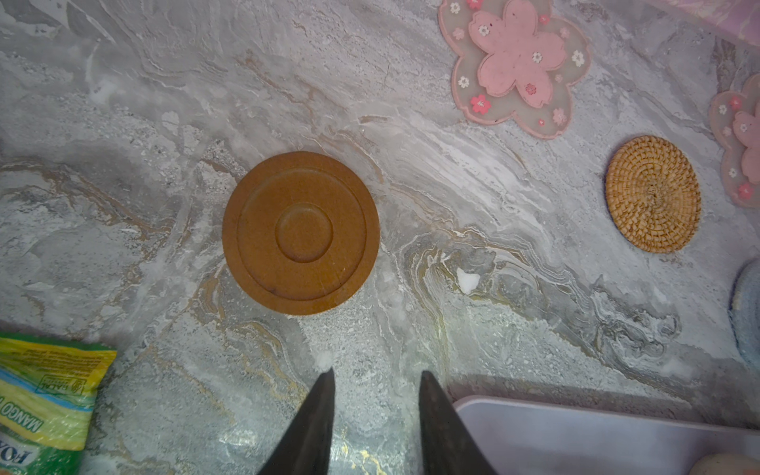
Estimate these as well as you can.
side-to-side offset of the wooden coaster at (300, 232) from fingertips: 56 millimeters left
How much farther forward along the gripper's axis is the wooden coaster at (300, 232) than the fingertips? 112 millimeters
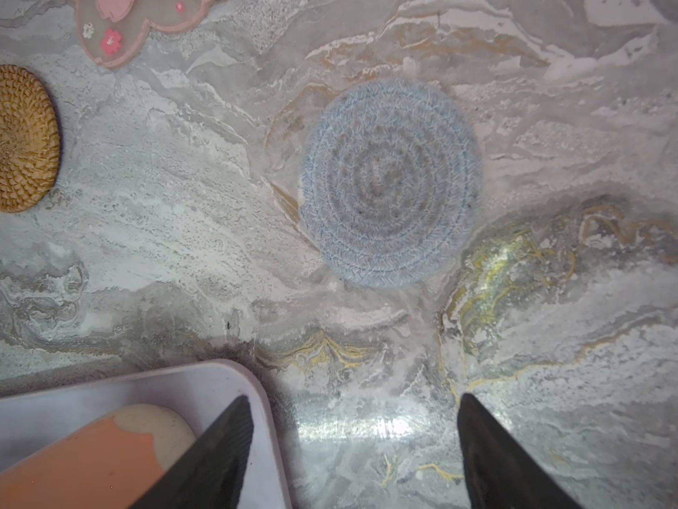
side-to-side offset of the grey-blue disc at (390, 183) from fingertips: 22 millimeters right
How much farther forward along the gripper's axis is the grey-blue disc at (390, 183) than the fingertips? 101 millimeters
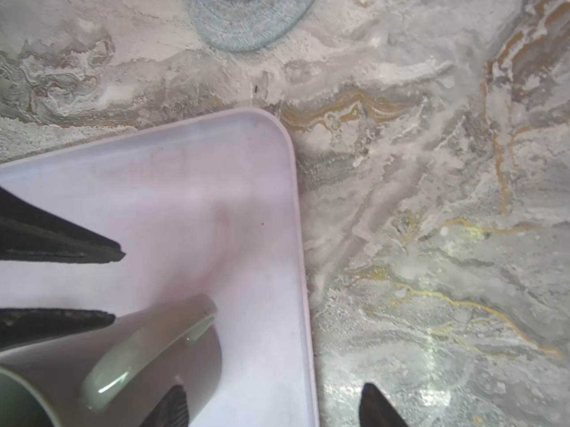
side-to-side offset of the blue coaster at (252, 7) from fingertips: 13 millimeters left
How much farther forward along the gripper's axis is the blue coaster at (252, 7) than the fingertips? 180 millimeters
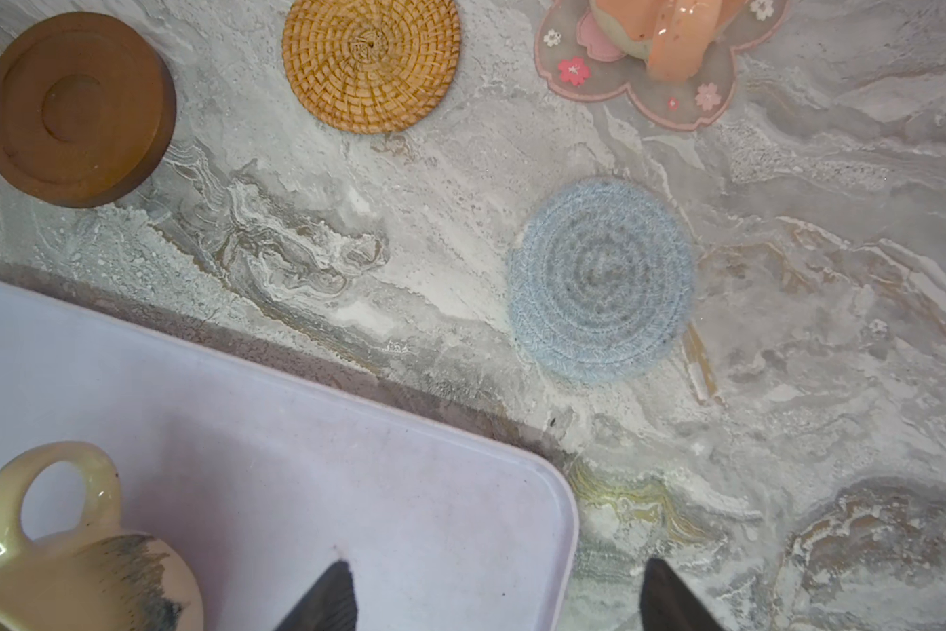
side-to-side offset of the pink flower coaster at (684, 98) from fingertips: 112 millimeters right
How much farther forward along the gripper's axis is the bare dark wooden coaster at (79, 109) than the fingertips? 233 millimeters
